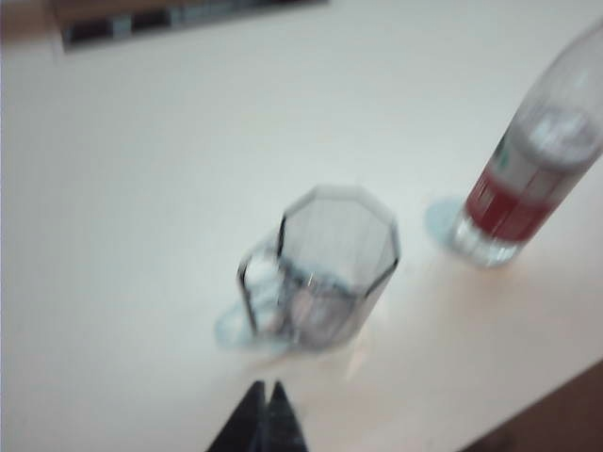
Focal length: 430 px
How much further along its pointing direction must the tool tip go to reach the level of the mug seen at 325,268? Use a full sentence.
Ignoring sideways offset, the mug seen at 325,268 is ahead of the fingertips along the approach axis by 0.246 meters.
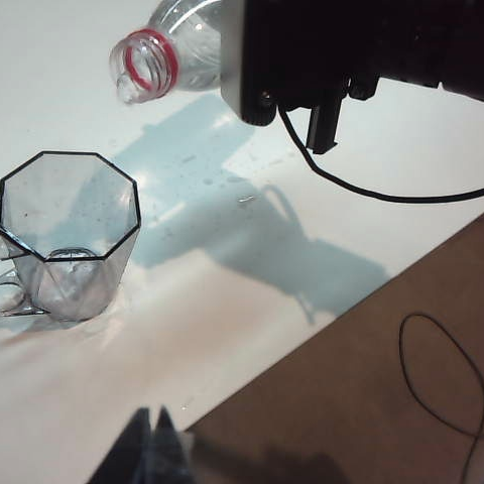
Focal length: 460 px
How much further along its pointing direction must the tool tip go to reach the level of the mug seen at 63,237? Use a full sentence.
Ignoring sideways offset, the mug seen at 63,237 is ahead of the fingertips along the approach axis by 0.252 meters.
